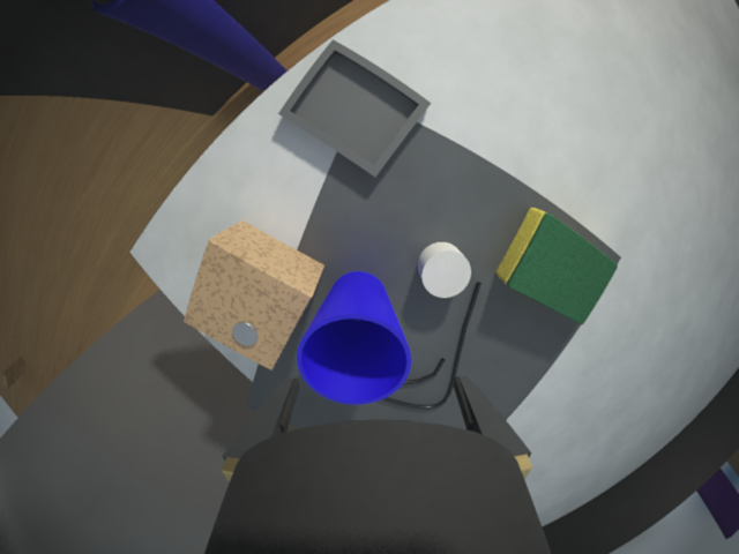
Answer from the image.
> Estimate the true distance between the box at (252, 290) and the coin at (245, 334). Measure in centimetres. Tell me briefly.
Somewhere around 3.8 centimeters.
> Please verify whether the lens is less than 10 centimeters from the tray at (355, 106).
No
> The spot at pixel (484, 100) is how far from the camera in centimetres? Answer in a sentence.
Its depth is about 22.0 centimeters.
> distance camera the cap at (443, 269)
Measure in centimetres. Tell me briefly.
24.8 centimeters from the camera.
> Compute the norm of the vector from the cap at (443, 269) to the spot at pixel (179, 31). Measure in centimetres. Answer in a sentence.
I get 44.4 centimeters.
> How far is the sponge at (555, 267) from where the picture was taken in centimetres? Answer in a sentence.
It's roughly 23.9 centimeters from the lens.
